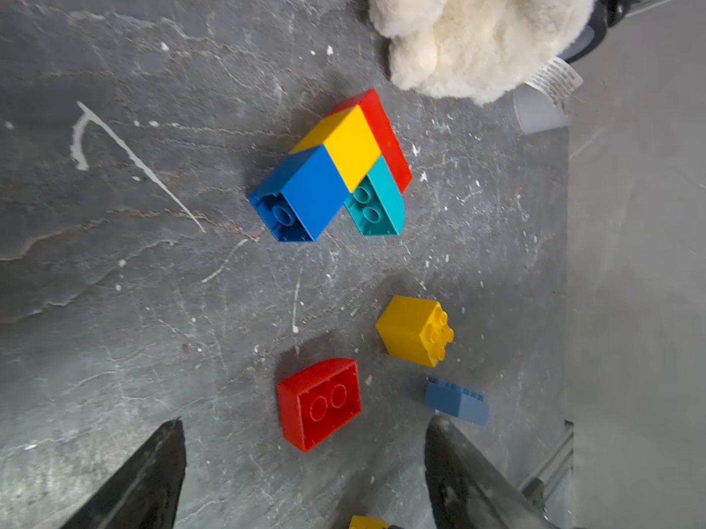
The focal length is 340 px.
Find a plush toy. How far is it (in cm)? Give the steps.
Location: (476, 24)
Edges: (379, 33), (579, 33)
Apparent span = 579 - 379 = 200 px
Physical span: about 13.2 cm
Distance = focal length * physical span / apparent span = 340 * 13.2 / 200 = 22.4 cm
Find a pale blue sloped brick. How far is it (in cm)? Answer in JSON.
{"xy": [456, 401], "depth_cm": 28.3}
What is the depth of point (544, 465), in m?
0.528
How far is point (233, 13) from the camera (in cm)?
18.0
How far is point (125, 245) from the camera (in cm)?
14.7
